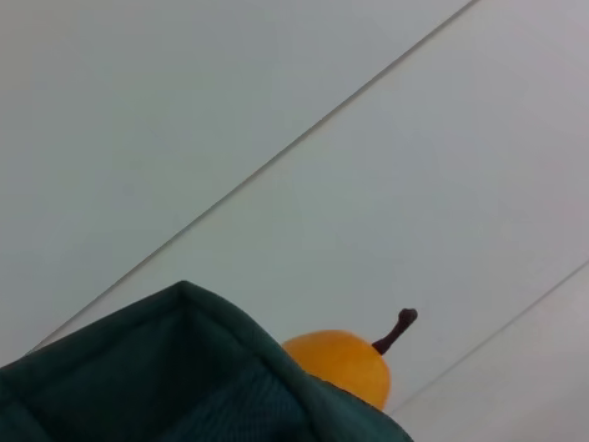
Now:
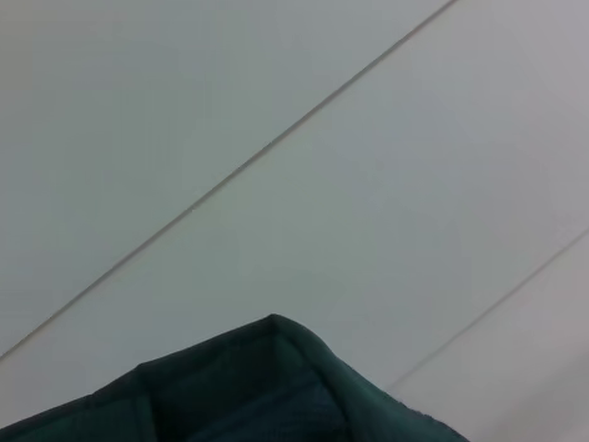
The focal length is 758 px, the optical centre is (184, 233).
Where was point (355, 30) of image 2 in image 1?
out of view
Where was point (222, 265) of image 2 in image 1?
[276, 242]
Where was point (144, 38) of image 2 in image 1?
[199, 4]
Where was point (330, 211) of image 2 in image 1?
[389, 187]
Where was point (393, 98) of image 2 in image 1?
[460, 66]
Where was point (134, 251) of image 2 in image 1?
[186, 228]
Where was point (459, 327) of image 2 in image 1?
[520, 308]
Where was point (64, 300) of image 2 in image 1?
[115, 277]
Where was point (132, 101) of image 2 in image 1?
[187, 71]
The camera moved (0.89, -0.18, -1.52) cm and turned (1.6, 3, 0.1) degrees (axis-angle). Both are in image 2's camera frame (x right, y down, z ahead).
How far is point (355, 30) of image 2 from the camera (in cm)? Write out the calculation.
Same point in image 1: out of view, so can't triangulate
Depth: about 47.4 cm
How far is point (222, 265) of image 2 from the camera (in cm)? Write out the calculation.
Same point in image 1: (276, 242)
Lens distortion: small
Corrected for the turn = (276, 242) rotated by (-1.6, -3, -0.1) degrees = (236, 263)
Parallax in x = 236 - 222 = 14 px
Pixels from centre = 236 - 184 = 52 px
Depth = (focal length * move right - pixels from centre * move ahead) / parallax = (758 * 0.89 - 52 * (-1.52)) / 14 = (674.62 - (-79.04)) / 14 = 753.66 / 14 = 53.8 cm
